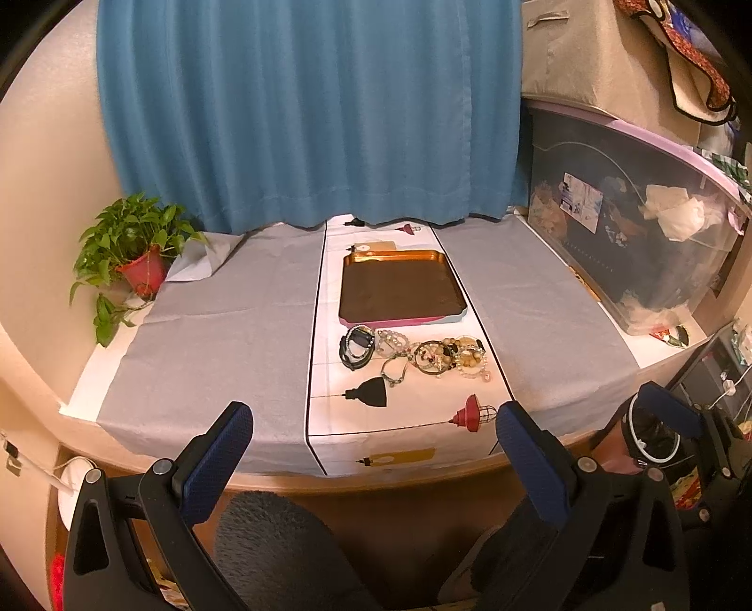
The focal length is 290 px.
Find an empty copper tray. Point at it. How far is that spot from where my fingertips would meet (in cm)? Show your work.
Where the fingertips would meet: pixel (373, 394), depth ≈ 13.1 cm
Empty copper tray: pixel (400, 288), depth ≈ 63.1 cm
Ahead = object depth - fingertip depth = 63.1 - 13.1 = 50.0 cm
Right of the fingertips ≈ 5.8 cm
Down from the fingertips ≈ -10.2 cm
Total distance = sqrt(ahead^2 + right^2 + down^2) = sqrt(50.0^2 + 5.8^2 + (-10.2)^2) = 51.4 cm
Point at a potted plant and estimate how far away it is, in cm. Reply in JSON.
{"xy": [137, 256], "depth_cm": 58.6}
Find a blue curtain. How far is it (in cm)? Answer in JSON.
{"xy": [309, 112], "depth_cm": 62.0}
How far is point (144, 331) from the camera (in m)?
0.57
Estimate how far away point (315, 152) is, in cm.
70.7
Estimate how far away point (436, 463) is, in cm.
48.6
